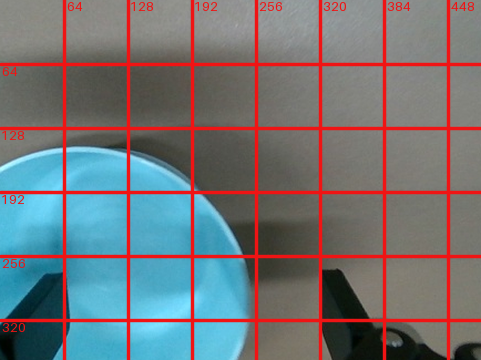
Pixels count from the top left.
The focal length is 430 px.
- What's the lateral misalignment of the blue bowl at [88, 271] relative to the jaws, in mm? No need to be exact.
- left 52 mm
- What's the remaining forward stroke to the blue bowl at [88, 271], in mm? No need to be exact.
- about 35 mm
